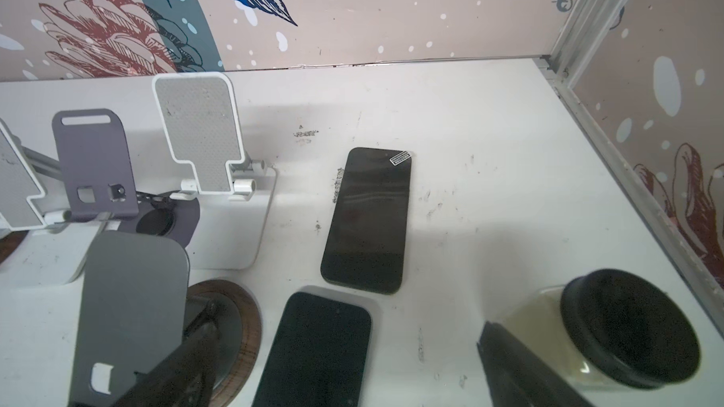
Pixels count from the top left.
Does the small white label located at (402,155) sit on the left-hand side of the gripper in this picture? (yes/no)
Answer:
No
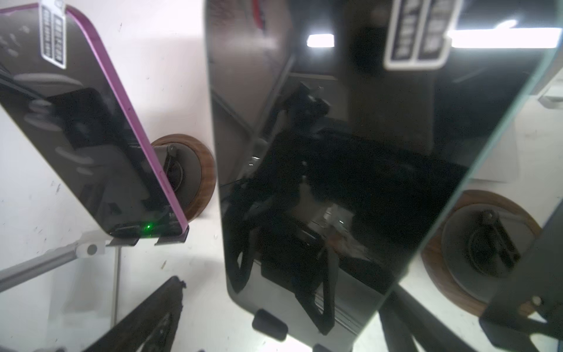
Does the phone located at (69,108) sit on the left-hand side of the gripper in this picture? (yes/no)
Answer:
Yes
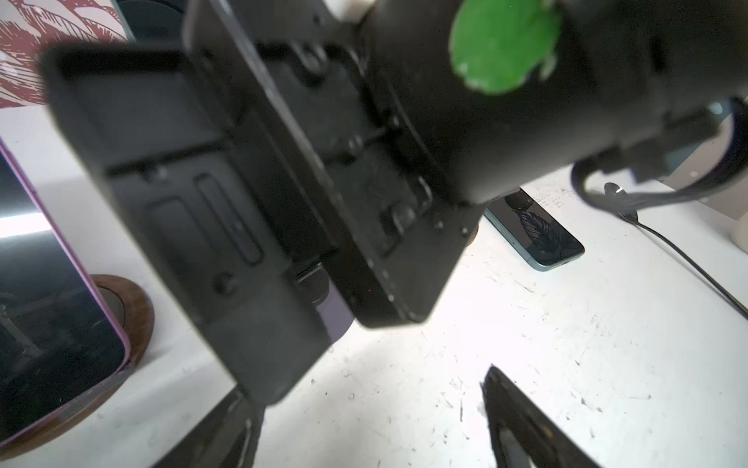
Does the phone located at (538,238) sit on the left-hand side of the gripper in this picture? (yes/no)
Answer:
No
